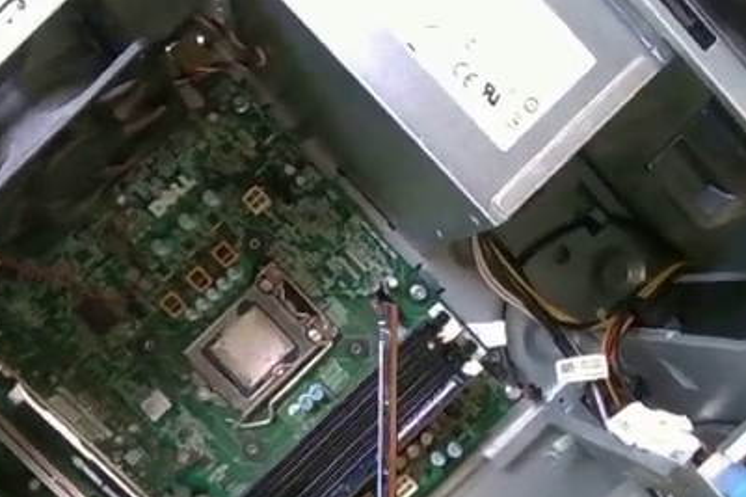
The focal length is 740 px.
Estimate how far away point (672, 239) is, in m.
0.372
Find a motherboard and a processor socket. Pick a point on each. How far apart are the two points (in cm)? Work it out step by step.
Motherboard: at (146, 378), depth: about 37.9 cm
Processor socket: at (268, 339), depth: about 37.5 cm
Gap in the image plane: about 6.7 cm
Depth gap = 37.9 - 37.5 = 0.4 cm
Total distance = sqrt(gap in the image plane^2 + depth gap^2) = sqrt(6.7^2 + 0.4^2) = 6.7 cm
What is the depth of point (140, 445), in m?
0.347
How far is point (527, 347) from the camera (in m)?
0.398
